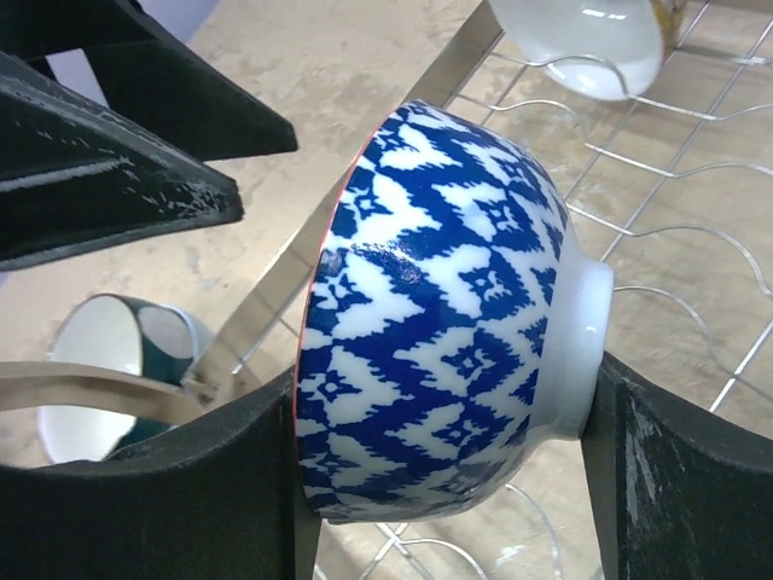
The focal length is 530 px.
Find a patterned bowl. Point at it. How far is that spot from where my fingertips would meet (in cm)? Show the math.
Where the fingertips would meet: pixel (458, 352), depth: about 15.0 cm
Patterned bowl: pixel (437, 387), depth: about 9.9 cm
Ahead = object depth - fingertip depth = 9.9 - 15.0 = -5.1 cm
Right of the fingertips: about -0.3 cm
Down from the fingertips: about 0.1 cm
Distance = sqrt(ahead^2 + right^2 + down^2) = sqrt((-5.1)^2 + (-0.3)^2 + 0.1^2) = 5.1 cm
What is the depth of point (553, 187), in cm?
13.3
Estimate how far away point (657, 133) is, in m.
0.336
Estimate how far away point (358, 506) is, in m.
0.112
